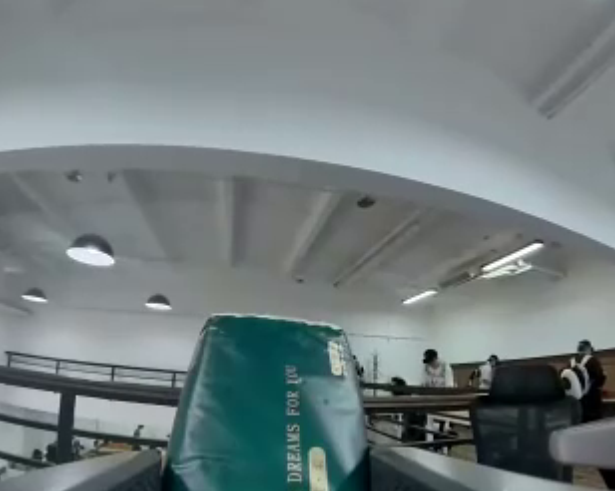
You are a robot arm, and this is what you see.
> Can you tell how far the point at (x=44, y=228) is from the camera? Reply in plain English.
I'd say 4.42 meters.
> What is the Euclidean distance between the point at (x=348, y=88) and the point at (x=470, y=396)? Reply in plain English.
Somewhere around 1.90 meters.
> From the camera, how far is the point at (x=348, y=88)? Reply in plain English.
Looks like 1.92 meters.
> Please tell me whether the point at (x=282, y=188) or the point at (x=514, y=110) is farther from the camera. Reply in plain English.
My answer is the point at (x=282, y=188).
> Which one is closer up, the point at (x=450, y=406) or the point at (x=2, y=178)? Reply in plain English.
The point at (x=450, y=406), by the look of it.
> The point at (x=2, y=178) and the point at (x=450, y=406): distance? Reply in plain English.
Around 5.73 meters, point to point.
